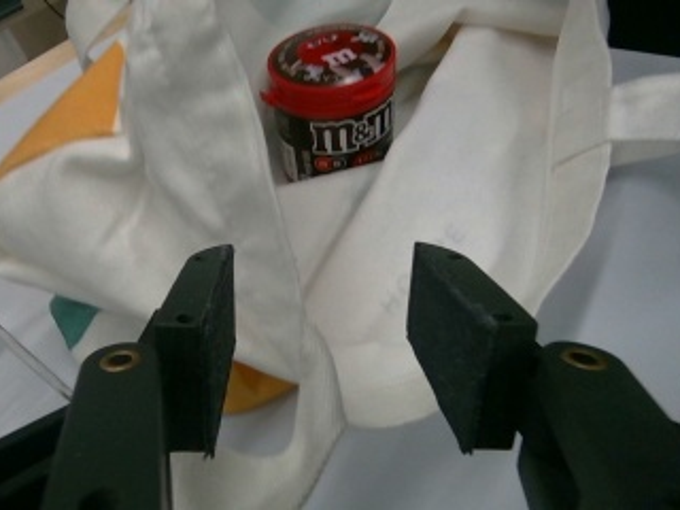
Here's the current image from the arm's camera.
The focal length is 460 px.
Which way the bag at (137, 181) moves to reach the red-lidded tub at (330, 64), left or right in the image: right.
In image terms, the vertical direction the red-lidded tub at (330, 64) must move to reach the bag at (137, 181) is down.
